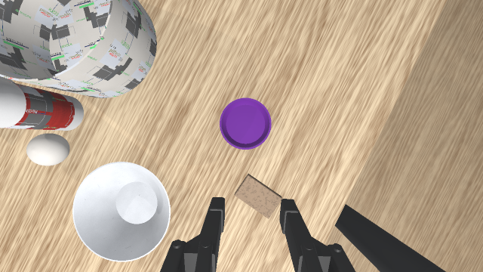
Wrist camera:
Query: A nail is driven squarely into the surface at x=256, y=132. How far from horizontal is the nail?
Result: 89 deg
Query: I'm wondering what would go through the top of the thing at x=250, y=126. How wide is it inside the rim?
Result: 5.9 centimetres
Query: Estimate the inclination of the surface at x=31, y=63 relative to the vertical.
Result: 2 deg
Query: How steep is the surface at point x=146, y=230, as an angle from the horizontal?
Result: 50 deg
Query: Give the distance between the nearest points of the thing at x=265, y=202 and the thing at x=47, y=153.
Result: 21.4 centimetres
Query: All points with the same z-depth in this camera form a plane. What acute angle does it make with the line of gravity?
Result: 88 deg
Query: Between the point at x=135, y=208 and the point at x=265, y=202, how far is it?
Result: 16.6 centimetres
